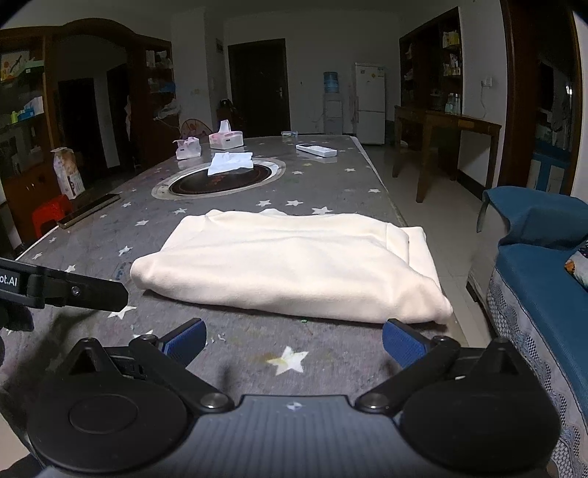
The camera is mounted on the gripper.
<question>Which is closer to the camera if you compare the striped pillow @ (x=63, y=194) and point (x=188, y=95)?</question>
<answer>I can't answer that: there isn't a striped pillow in the photo.</answer>
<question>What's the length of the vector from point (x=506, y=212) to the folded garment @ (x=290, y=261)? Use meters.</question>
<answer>about 1.0 m</answer>
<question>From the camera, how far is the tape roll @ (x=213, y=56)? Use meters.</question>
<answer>I can't find the tape roll in this picture.</answer>
